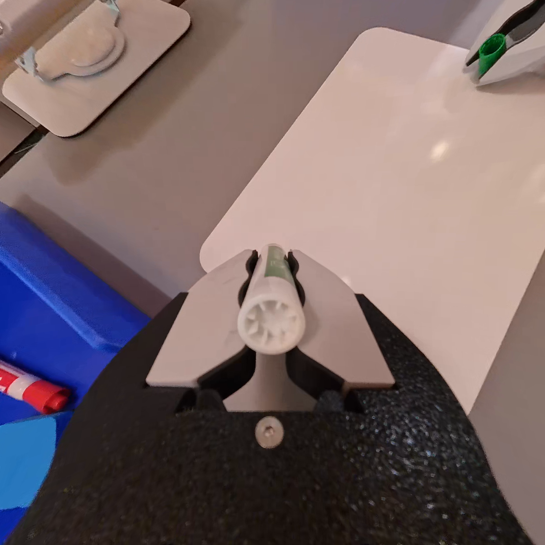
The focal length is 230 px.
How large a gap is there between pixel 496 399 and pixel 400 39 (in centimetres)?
34.1

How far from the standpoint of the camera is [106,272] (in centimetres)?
21.6

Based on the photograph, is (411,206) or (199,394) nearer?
(199,394)

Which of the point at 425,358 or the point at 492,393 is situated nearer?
the point at 425,358

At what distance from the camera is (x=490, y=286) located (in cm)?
17.3

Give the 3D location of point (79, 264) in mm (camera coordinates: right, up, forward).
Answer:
(-173, 7, 208)

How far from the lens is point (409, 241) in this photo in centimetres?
18.9

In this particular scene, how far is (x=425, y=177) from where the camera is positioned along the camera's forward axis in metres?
0.202

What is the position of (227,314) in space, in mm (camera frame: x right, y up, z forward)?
(-16, -15, 83)

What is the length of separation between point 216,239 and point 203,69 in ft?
0.715

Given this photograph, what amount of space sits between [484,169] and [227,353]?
255 millimetres

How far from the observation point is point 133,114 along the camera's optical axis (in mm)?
266

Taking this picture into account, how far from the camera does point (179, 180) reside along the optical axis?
0.767 ft

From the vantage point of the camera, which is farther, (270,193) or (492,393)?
(270,193)

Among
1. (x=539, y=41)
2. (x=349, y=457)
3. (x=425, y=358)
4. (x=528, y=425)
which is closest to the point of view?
(x=349, y=457)

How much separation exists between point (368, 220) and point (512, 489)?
0.195m

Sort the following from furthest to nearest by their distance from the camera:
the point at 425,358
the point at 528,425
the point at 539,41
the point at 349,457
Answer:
the point at 539,41 → the point at 528,425 → the point at 425,358 → the point at 349,457

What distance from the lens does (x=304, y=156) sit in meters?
0.223

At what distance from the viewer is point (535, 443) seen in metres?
0.146

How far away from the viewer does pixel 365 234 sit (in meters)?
0.195

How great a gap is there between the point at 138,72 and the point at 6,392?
0.349 m

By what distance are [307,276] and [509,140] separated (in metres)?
0.241

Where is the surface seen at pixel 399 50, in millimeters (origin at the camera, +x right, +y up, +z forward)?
(131, 230, 242)
